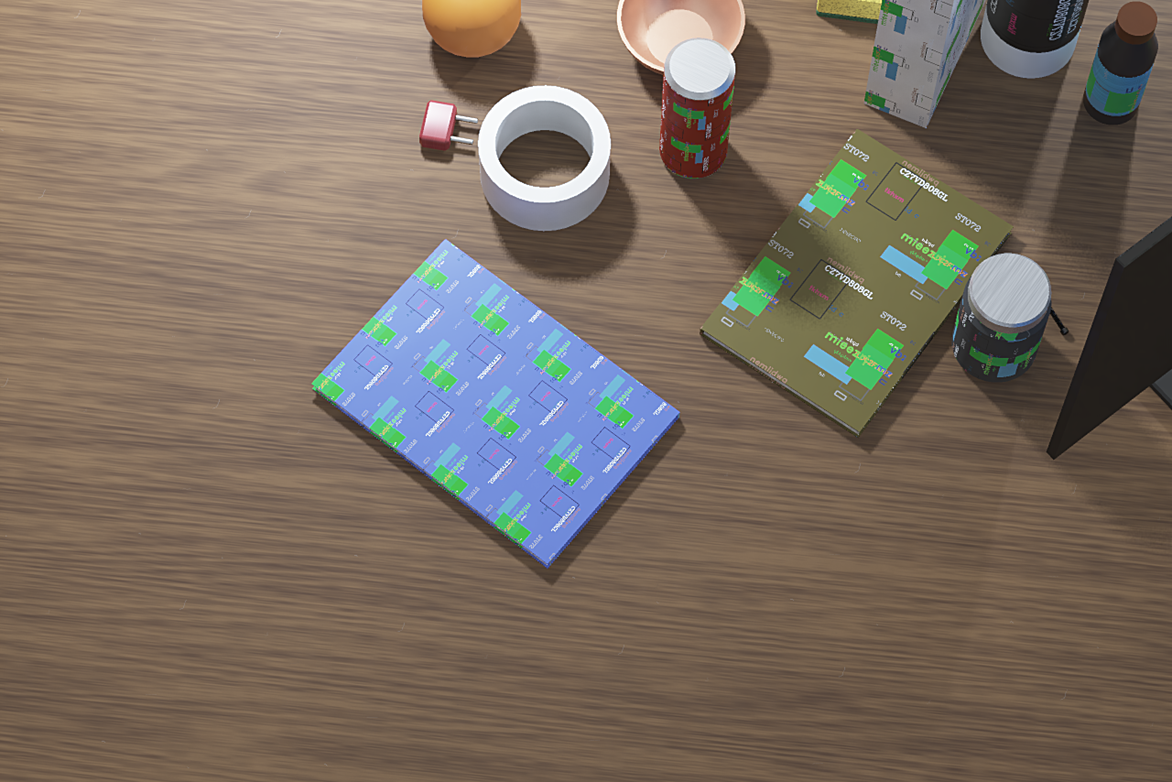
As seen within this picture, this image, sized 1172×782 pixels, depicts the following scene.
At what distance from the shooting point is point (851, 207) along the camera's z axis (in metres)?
2.450

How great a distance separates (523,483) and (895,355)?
299mm

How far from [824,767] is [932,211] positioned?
45.2 centimetres

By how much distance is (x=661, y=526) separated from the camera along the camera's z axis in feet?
7.727

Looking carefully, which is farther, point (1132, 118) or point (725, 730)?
point (1132, 118)

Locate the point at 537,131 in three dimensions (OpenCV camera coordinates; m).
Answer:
(-0.038, -0.203, 2.488)

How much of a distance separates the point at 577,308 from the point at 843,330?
20.3cm

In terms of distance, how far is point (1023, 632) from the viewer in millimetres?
2323

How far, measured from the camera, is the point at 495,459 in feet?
7.759

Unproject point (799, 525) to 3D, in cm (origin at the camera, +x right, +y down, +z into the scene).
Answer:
(15.8, 9.9, 235.6)

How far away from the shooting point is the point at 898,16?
2.364m

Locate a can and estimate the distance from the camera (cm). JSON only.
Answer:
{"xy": [696, 107], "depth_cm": 236.3}

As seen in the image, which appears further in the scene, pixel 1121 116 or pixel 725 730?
pixel 1121 116

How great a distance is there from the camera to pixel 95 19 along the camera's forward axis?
8.289 ft

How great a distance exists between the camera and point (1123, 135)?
2490 millimetres

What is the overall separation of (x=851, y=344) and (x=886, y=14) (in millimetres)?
249

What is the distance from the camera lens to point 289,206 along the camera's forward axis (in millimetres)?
2460
